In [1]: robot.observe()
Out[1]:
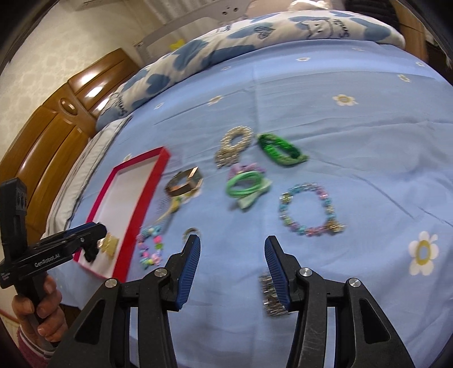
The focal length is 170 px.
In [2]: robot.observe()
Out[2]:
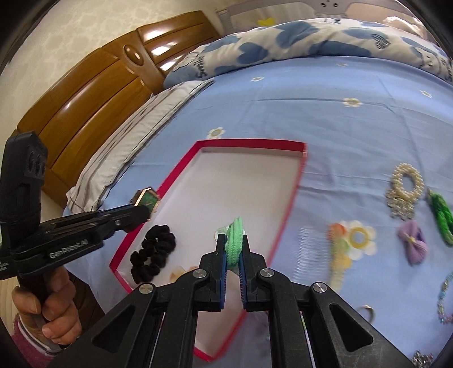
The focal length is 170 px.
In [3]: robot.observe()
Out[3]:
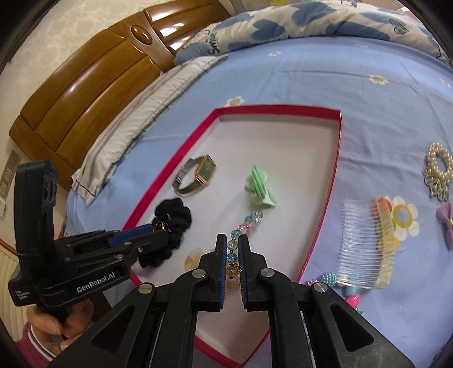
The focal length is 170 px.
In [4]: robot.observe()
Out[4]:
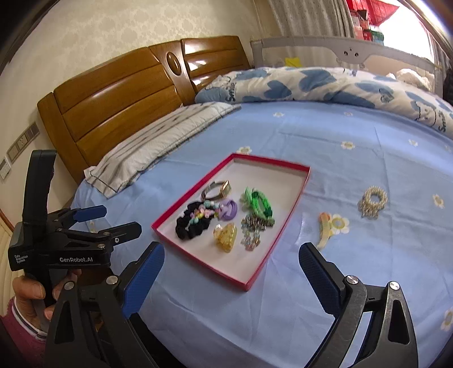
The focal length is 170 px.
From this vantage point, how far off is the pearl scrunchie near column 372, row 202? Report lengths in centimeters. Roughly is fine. Approximately 26 centimeters.
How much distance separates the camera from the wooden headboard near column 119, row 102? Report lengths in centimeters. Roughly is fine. I'd say 71 centimeters.
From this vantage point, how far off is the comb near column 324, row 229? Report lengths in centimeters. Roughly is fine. I'd say 25 centimeters.
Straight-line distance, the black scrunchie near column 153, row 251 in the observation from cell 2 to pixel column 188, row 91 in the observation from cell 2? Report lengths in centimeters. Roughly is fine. Straight line: 65 centimeters.
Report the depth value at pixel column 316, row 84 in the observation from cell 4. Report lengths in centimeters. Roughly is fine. 68 centimeters, roughly.
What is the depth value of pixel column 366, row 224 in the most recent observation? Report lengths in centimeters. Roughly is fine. About 24 centimeters from the camera.
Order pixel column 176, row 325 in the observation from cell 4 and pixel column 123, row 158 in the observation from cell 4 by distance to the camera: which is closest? Pixel column 176, row 325 in the observation from cell 4, by the look of it.
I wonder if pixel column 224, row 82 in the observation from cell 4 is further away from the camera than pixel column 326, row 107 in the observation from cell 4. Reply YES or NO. YES
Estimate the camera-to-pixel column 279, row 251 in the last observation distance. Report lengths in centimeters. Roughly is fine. Around 25 centimeters.
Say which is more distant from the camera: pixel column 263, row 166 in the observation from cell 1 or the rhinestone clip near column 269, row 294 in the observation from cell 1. Pixel column 263, row 166 in the observation from cell 1 lies farther out.
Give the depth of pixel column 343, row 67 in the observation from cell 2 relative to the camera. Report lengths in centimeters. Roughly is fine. Around 38 centimeters.
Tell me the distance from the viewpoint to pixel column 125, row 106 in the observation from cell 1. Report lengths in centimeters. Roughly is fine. Around 77 centimeters.
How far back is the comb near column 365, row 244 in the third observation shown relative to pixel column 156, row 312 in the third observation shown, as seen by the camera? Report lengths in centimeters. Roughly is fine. Looks like 5 centimeters.
